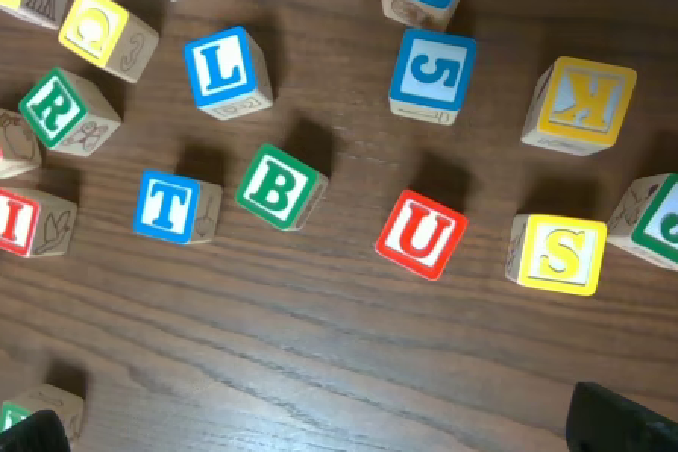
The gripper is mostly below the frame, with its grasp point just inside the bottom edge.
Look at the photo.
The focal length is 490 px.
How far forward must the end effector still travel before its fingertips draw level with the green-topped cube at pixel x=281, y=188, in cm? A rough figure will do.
The gripper's remaining advance to be level with the green-topped cube at pixel x=281, y=188 is 14 centimetres.

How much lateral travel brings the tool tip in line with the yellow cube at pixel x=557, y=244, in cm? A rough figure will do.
Taken left-right from the claw, the yellow cube at pixel x=557, y=244 is located 10 centimetres to the right.

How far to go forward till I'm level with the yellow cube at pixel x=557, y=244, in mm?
The yellow cube at pixel x=557, y=244 lies ahead of the gripper tips, along the gripper axis, by 111 millimetres.

